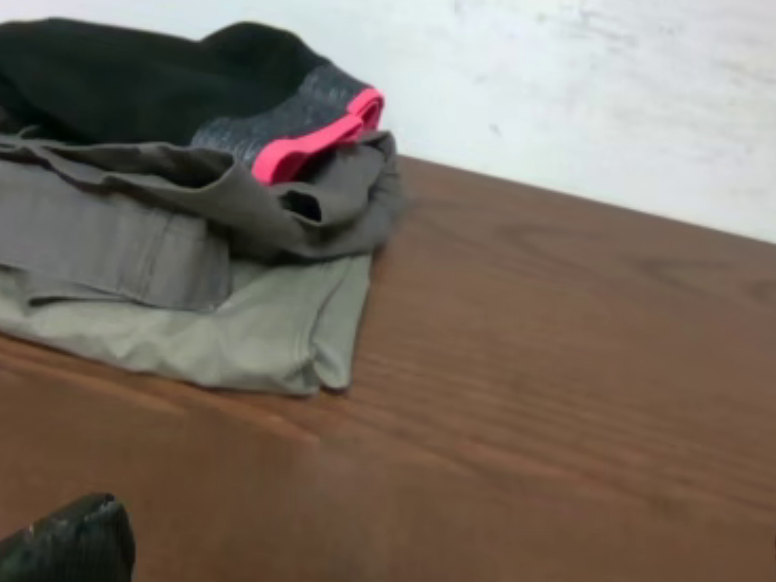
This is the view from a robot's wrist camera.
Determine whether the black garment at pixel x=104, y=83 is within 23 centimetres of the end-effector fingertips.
no
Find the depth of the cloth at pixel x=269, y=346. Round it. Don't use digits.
thirty-one centimetres
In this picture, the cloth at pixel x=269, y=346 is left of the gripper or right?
left
